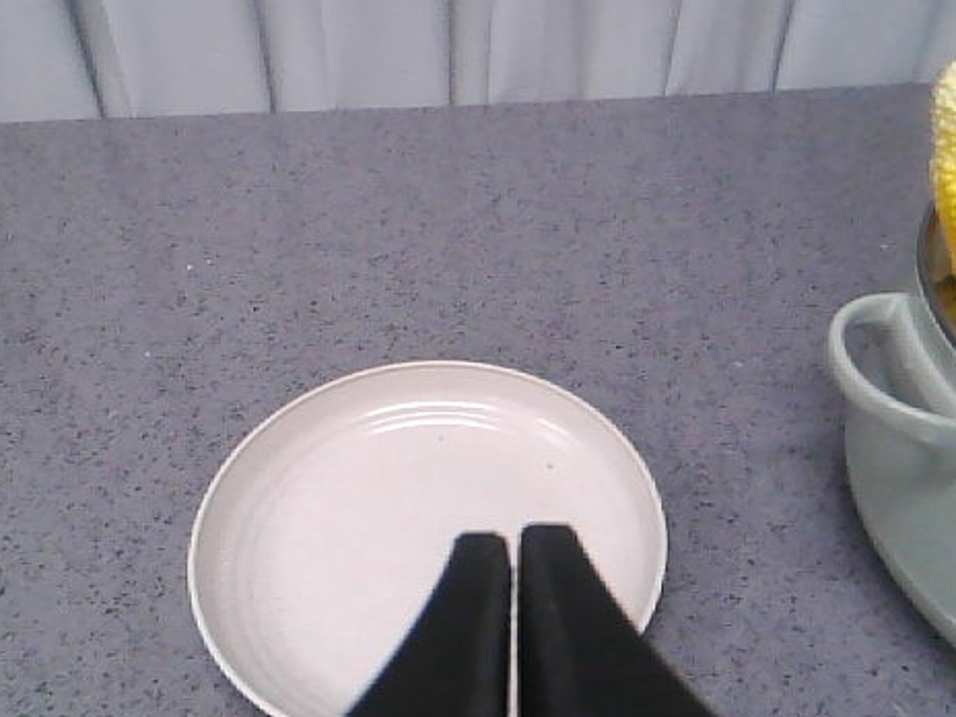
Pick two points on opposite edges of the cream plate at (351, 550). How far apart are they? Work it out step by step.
True span ≈ 19.8 cm
Opposite edges: (193, 604), (638, 453)
Apparent span = √((638 − 193)² + (604 − 453)²) = 470 px
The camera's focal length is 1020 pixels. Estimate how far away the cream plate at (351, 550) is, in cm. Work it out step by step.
Depth = focal length × true span ÷ apparent span = 1020 × 19.8 ÷ 470 = 43.0 cm
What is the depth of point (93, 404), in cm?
52.5
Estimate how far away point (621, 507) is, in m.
0.45
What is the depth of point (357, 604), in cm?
42.7
